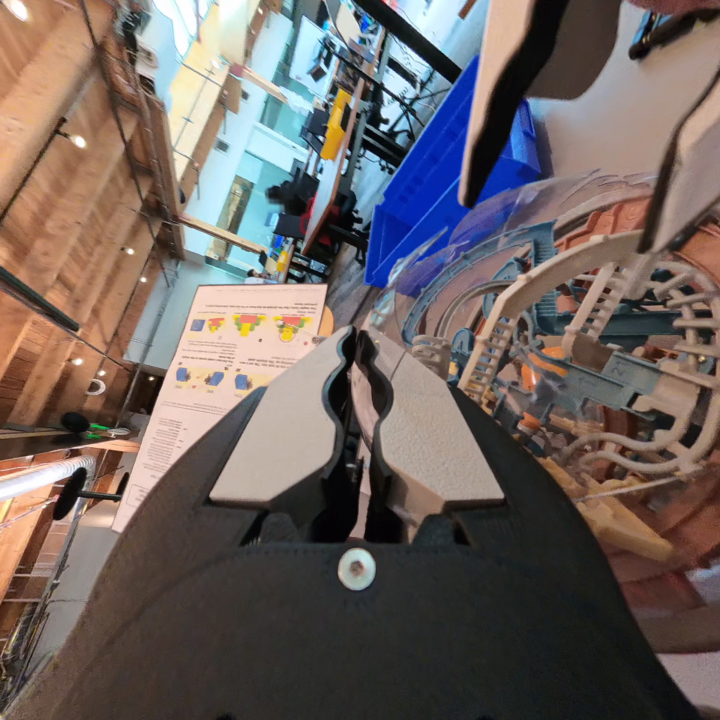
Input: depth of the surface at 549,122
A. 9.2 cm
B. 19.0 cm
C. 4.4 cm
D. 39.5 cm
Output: D
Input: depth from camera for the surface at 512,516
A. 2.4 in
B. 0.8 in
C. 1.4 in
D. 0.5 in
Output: A
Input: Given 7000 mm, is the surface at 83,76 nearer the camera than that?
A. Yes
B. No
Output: A
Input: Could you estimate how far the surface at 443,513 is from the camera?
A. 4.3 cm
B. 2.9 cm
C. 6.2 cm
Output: C
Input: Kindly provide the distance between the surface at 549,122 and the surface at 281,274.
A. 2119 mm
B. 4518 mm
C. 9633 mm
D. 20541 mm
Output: B
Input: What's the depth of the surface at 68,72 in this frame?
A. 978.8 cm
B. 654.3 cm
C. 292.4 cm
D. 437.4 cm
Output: C
